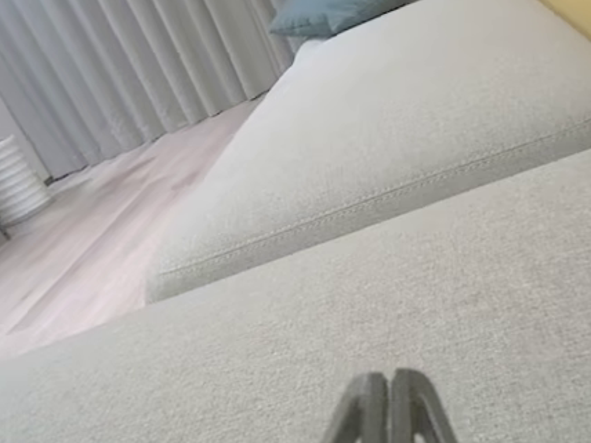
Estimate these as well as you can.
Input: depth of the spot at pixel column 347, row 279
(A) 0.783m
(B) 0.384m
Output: B
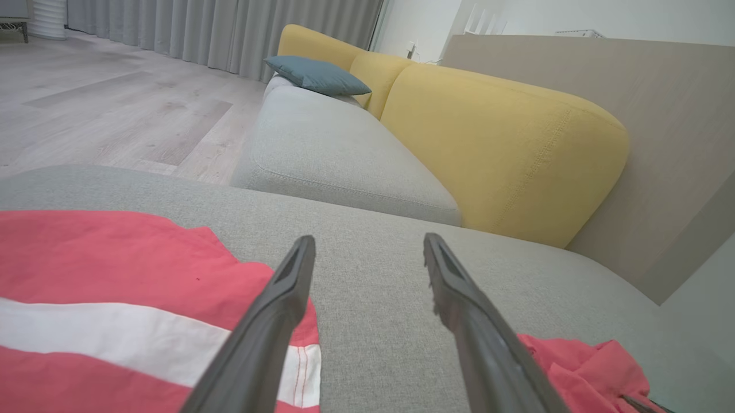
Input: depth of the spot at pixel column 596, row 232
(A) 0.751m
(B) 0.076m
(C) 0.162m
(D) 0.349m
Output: A
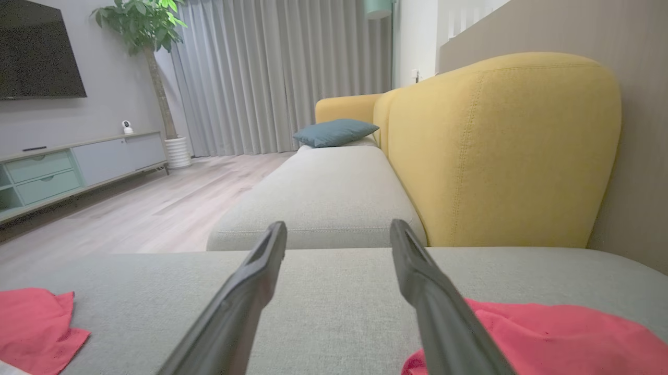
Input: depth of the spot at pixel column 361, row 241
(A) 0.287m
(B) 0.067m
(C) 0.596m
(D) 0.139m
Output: C
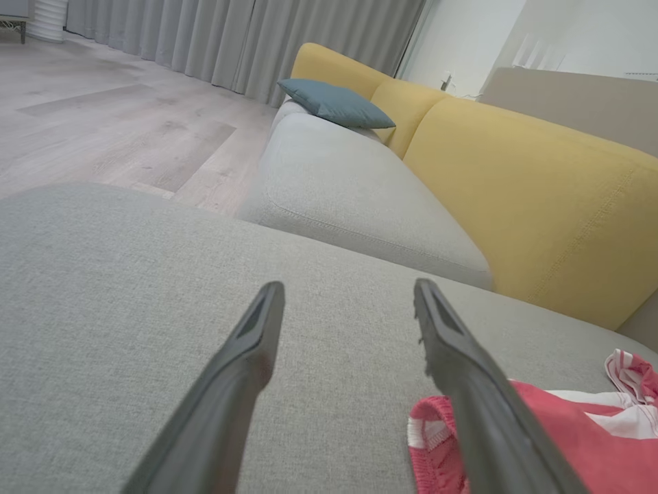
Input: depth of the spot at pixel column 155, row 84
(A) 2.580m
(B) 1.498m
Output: A
